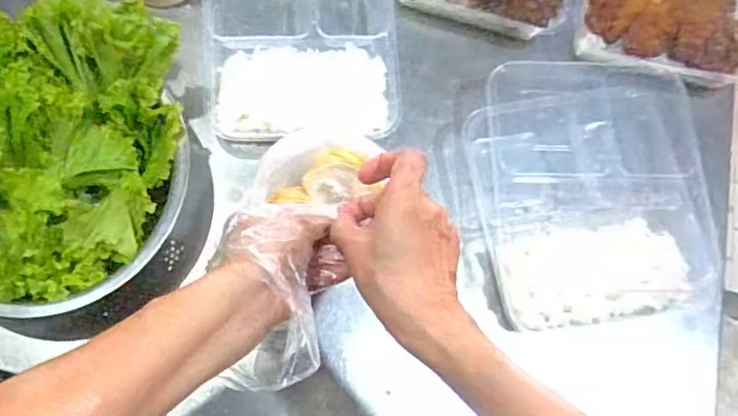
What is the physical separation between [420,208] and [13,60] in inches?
13.99

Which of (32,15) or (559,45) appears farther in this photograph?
(559,45)

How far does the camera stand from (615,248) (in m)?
0.567

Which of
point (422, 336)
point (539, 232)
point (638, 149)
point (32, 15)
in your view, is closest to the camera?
point (422, 336)

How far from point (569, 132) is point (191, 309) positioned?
0.435 m

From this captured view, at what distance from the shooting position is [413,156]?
0.400 meters

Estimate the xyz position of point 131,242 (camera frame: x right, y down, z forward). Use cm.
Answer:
(-19.1, 2.8, 44.8)

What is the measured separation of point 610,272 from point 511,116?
0.166 meters

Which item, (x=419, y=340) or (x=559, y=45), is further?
(x=559, y=45)

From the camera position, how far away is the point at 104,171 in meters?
0.477

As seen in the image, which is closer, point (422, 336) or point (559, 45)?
point (422, 336)

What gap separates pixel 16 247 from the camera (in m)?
0.393

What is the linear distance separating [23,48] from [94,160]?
107 millimetres

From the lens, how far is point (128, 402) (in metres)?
0.278

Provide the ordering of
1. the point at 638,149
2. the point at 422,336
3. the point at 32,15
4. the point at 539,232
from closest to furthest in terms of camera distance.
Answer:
1. the point at 422,336
2. the point at 32,15
3. the point at 539,232
4. the point at 638,149

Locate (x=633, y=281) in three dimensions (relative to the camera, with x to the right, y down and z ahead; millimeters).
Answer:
(227, 66, 561)

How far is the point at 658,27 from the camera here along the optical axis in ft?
2.102

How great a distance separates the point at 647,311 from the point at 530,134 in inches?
7.44

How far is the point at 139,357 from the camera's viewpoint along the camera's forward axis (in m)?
0.284

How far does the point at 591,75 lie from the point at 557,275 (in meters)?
0.205

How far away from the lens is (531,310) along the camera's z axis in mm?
544

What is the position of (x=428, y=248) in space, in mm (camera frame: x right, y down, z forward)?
(34, 25, 364)

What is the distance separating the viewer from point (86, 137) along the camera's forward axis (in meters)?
0.472
